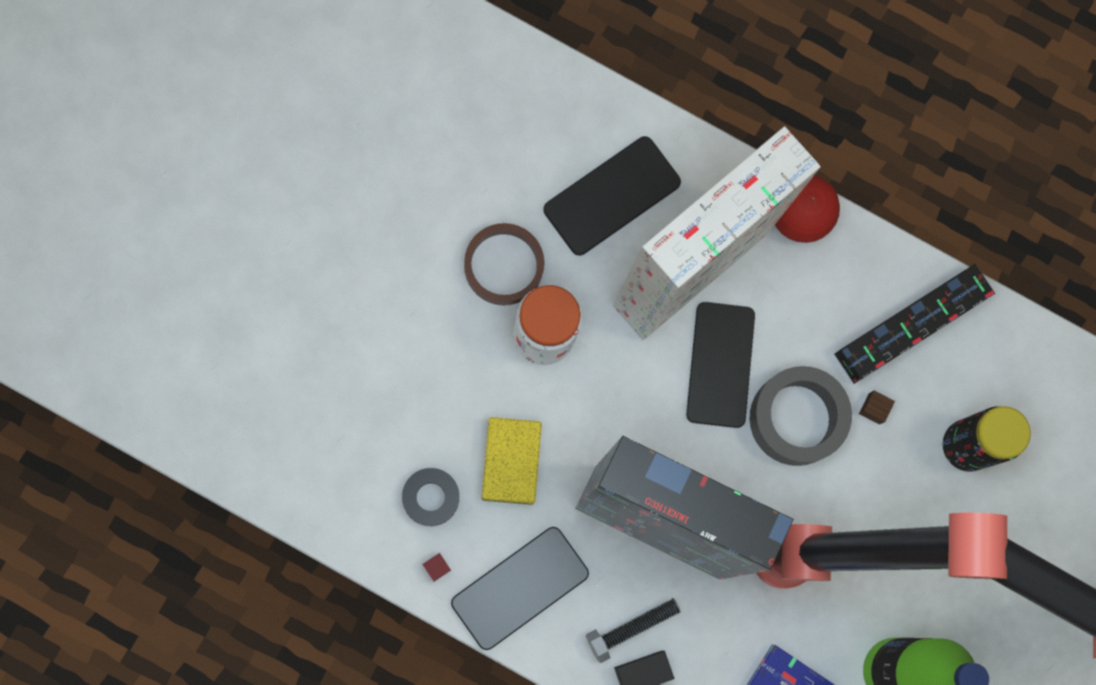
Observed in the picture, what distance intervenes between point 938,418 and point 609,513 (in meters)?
0.432

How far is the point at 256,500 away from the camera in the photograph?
197.9 cm

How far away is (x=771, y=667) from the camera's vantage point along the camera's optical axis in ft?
6.424

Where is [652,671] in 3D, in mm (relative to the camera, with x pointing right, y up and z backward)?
(116, -364, -1940)

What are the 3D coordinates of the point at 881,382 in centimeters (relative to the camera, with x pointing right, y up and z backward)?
(38.7, -4.6, -204.1)

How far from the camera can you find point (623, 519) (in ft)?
6.095

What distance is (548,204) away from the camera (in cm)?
204.5

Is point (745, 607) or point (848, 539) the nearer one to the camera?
point (848, 539)

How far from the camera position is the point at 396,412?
200.4cm

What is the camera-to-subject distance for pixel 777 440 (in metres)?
1.974

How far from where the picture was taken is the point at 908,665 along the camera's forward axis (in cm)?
180.0

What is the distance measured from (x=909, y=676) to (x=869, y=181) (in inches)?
43.99

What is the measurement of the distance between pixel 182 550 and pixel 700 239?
1.174 metres

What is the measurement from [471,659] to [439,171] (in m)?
0.851

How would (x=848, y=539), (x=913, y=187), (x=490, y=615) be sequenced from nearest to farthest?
(x=848, y=539) < (x=490, y=615) < (x=913, y=187)

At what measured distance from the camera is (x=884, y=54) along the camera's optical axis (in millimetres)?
2768

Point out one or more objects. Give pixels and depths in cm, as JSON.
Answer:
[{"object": "box", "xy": [713, 233], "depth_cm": 172.7}]

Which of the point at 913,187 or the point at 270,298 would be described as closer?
the point at 270,298
